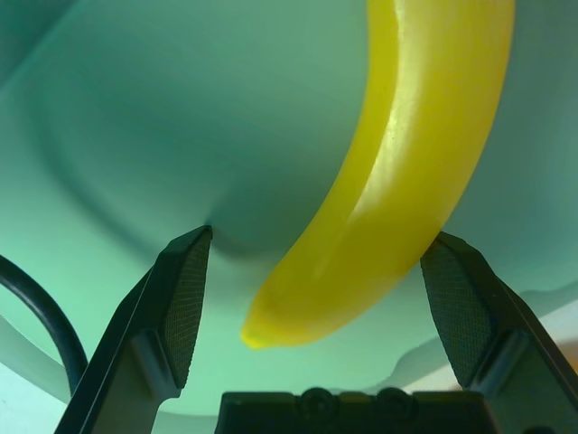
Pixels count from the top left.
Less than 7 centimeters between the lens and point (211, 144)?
no
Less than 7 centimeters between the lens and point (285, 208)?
no
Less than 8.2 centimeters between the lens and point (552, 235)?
no
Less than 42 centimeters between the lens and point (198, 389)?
yes
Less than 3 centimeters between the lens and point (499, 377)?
no
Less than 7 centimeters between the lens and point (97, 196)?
no
